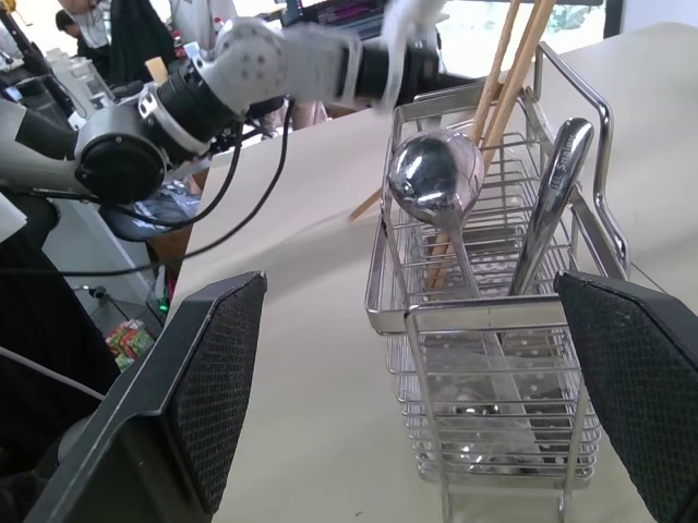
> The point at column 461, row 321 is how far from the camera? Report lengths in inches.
5.3
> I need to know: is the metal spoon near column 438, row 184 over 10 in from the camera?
no
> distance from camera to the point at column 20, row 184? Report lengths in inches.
13.9
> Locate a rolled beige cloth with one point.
no rolled beige cloth in view
